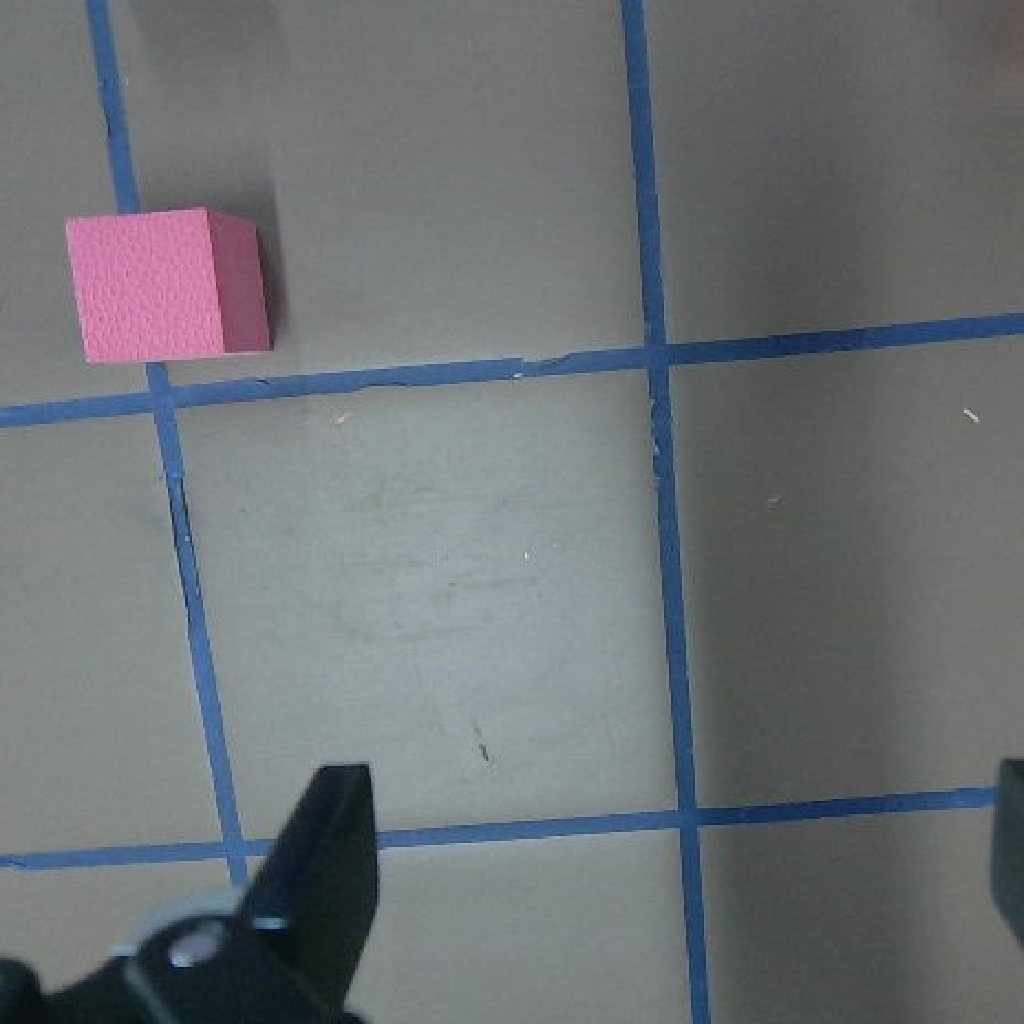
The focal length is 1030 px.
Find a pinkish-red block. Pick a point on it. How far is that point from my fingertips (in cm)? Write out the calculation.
Where the fingertips would meet: at (683, 776), depth ~ 15.9 cm
Pinkish-red block: at (166, 285), depth ~ 43.0 cm
Forward = object depth - fingertip depth = 43.0 - 15.9 = 27.1 cm
Right of the fingertips ~ -19.6 cm
Down from the fingertips ~ -13.9 cm
Total distance = sqrt(forward**2 + right**2 + down**2) = sqrt(27.1**2 + (-19.6)**2 + (-13.9)**2) = 36.2 cm
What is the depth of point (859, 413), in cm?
49.4
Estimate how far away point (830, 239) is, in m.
0.478
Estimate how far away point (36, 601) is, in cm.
52.1
